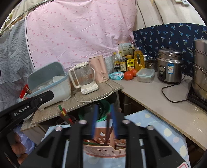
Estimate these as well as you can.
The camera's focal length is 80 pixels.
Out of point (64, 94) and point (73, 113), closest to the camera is point (64, 94).
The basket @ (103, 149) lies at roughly 7 in from the camera.
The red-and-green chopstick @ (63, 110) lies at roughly 9 in from the camera.
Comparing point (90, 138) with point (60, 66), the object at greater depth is point (60, 66).
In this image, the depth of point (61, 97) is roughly 22 in.
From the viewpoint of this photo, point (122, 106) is 33 in away.
